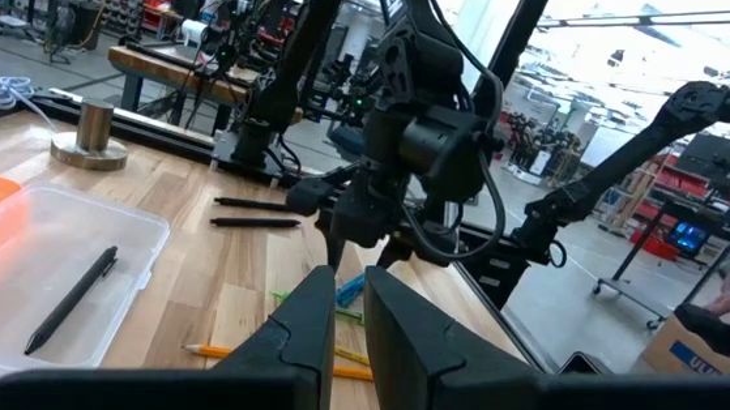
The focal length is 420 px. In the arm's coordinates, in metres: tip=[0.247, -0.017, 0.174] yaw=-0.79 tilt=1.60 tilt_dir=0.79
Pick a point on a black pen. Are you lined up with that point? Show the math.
Black pen: pixel (105, 263)
Where the gripper would land if it went straight down: below the picture
Gap right in the picture ≈ -0.157 m
Gap up in the picture ≈ 0.244 m
Picture right, in the arm's axes = (cos(yaw), sin(yaw)) = (cos(-0.79), sin(-0.79)) = (0.704, -0.710)
Picture up, in the arm's axes = (-sin(yaw), cos(yaw)) = (0.710, 0.704)
Move = gap right * picture right + gap up * picture up = -0.157 * (0.704, -0.710) + 0.244 * (0.710, 0.704) = (0.063, 0.283) m
Goal = tip + move = (0.247, -0.017) + (0.063, 0.283) = (0.310, 0.266) m
Distance to move = sqrt(0.063^2 + 0.283^2) = 0.290 m
Lined up (within 0.02 m)? 0.290 >= 0.02, so no
